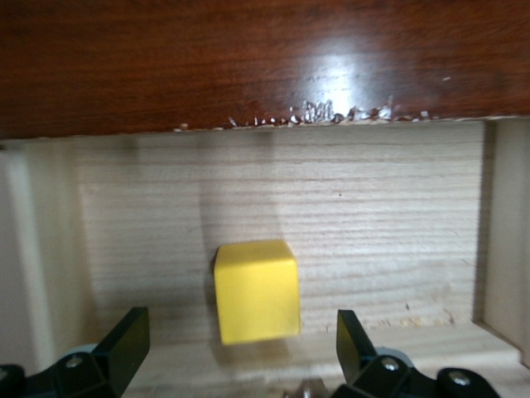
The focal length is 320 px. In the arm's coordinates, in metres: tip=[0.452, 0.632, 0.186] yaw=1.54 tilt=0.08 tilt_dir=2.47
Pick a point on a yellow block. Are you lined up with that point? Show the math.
Yellow block: at (254, 273)
Spot straight below the gripper: (246, 300)
Error right in the image ≈ 0.005 m
Error up in the image ≈ 0.016 m
Image right, in the arm's axes = (cos(yaw), sin(yaw)) = (cos(1.54), sin(1.54)) = (0.031, 1.000)
Image up, in the arm's axes = (-sin(yaw), cos(yaw)) = (-1.000, 0.031)
Move = error right * image right + error up * image up = 0.005 * (0.031, 1.000) + 0.016 * (-1.000, 0.031) = (-0.016, 0.005) m
Target = tip + move = (0.452, 0.632) + (-0.016, 0.005) = (0.436, 0.637) m
Length of the move = sqrt((-0.016)^2 + 0.005^2) = 0.017 m
Lined up (within 0.02 m)? 0.017 < 0.02, so yes
